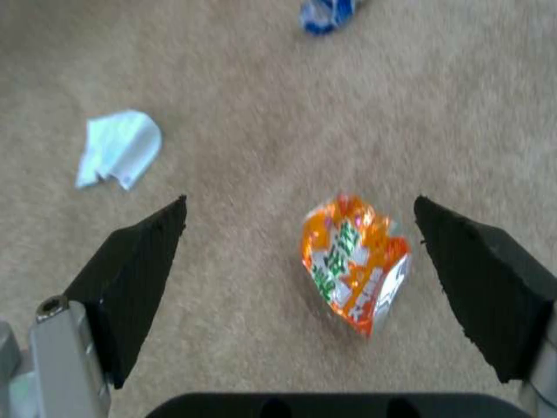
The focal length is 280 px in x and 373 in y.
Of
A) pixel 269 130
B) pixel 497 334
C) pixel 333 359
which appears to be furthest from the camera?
pixel 269 130

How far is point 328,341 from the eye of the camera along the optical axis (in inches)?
9.74

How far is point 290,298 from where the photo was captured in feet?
0.87

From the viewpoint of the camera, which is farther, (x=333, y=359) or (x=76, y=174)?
(x=76, y=174)

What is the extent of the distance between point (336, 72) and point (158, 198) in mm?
240

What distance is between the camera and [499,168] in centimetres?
27.2

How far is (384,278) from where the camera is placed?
241mm

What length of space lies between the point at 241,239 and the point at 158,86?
0.22 metres

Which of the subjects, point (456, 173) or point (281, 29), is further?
point (281, 29)

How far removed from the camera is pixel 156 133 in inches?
14.07

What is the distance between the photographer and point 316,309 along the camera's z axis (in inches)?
10.21

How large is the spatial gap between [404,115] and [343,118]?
6.5 centimetres

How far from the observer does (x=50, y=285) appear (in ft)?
1.00

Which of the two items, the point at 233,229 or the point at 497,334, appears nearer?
the point at 497,334

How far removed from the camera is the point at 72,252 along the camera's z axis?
316 mm

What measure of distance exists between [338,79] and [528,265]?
292mm

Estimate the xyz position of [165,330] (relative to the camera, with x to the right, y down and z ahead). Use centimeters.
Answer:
(-11.0, 8.8, 27.0)

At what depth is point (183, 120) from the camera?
1.175 feet

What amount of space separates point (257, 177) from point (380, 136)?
0.449ft

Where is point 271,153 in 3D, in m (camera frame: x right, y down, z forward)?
(-0.010, -0.046, 0.320)

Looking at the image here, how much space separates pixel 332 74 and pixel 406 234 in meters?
0.17

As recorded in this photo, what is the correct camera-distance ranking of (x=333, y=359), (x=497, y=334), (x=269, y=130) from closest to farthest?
1. (x=497, y=334)
2. (x=333, y=359)
3. (x=269, y=130)

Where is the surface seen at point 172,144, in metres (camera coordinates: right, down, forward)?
(-0.133, -0.059, 0.348)
